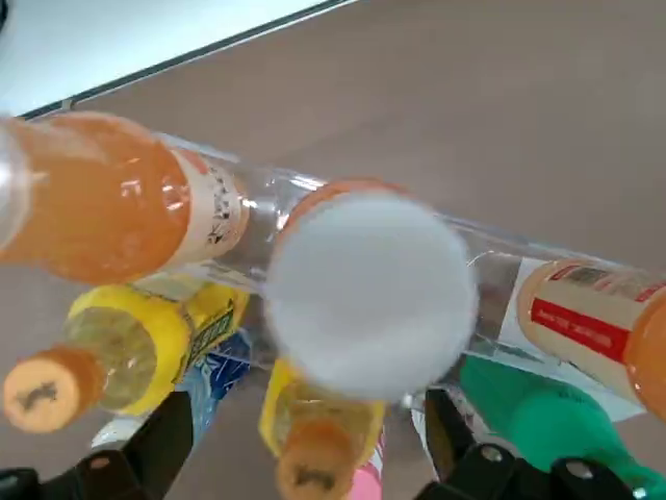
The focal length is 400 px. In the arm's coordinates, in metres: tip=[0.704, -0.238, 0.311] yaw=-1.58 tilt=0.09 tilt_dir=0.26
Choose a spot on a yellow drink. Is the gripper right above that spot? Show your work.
Yellow drink: pixel (313, 432)
Going straight down, the gripper lands at: (334, 291)
Error right in the image ~ 0.000 m
Error up in the image ~ -0.022 m
Image right, in the arm's axes = (cos(yaw), sin(yaw)) = (cos(-1.58), sin(-1.58)) = (-0.009, -1.000)
Image up, in the arm's axes = (-sin(yaw), cos(yaw)) = (1.000, -0.009)
Move = error right * image right + error up * image up = 0.000 * (-0.009, -1.000) + (-0.022) * (1.000, -0.009) = (-0.022, 0.000) m
New position = tip + move = (0.704, -0.238) + (-0.022, 0.000) = (0.682, -0.238) m
Length of the move = sqrt((-0.022)**2 + 0.000**2) = 0.022 m
Lined up (within 0.02 m)? 0.022 >= 0.02, so no
